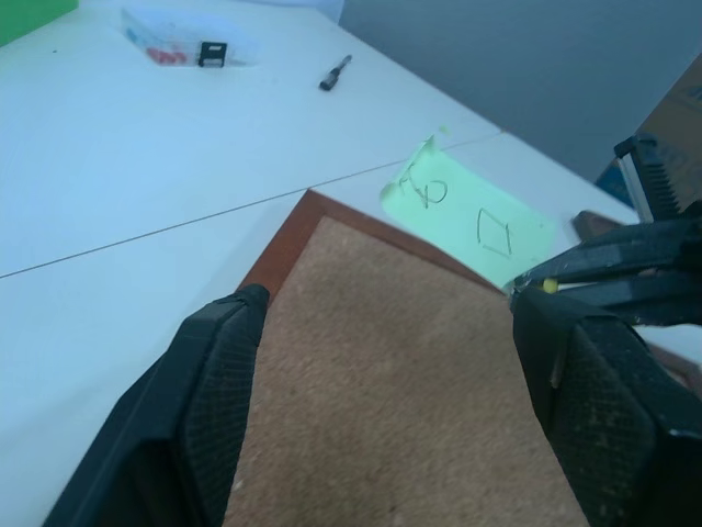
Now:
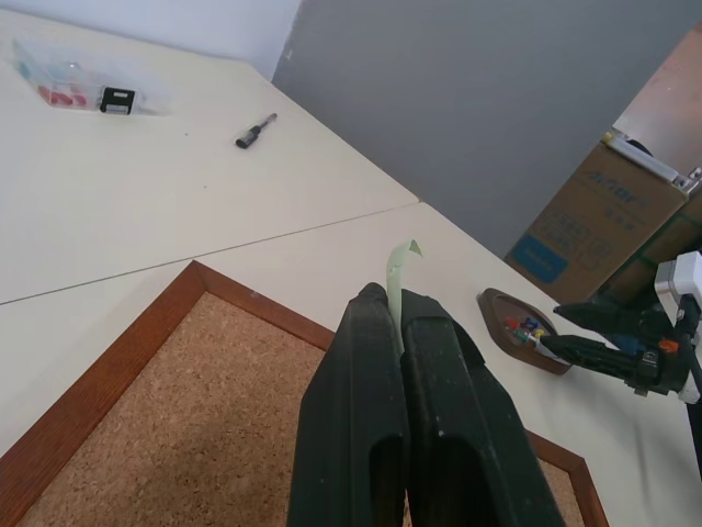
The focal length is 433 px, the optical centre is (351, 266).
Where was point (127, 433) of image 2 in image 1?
[287, 324]
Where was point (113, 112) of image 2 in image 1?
[209, 66]
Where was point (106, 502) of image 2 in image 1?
[284, 373]
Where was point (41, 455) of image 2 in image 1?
moved
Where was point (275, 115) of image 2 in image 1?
[350, 57]
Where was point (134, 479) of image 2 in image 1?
[300, 358]
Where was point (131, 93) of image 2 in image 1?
[223, 46]
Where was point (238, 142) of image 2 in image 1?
[322, 84]
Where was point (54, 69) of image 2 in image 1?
[157, 31]
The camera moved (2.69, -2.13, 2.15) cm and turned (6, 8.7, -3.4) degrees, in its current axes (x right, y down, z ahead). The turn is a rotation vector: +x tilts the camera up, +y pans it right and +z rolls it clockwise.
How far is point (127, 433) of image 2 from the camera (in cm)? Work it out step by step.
In image 1: (287, 324)
Lens distortion: small
With the camera's turn undone = (287, 324) rotated by (-6, -8.7, 3.4) degrees = (211, 368)
Disparity in x = 211 − 127 = 84 px
Pixels from centre = 211 − 351 = -140 px
Depth = (focal length × move right − pixels from centre × move ahead) / disparity = (433 × 2.69 − (-140) × 2.15) / 84 = (1164.77 − (-301)) / 84 = 1465.77 / 84 = 17.4 cm
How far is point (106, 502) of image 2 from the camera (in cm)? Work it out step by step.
In image 1: (284, 373)
Lens distortion: small
With the camera's turn undone = (284, 373) rotated by (-6, -8.7, 3.4) degrees = (203, 421)
Disparity in x = 203 − 106 = 97 px
Pixels from centre = 203 − 351 = -148 px
Depth = (focal length × move right − pixels from centre × move ahead) / disparity = (433 × 2.69 − (-148) × 2.15) / 97 = (1164.77 − (-318.2)) / 97 = 1482.97 / 97 = 15.3 cm
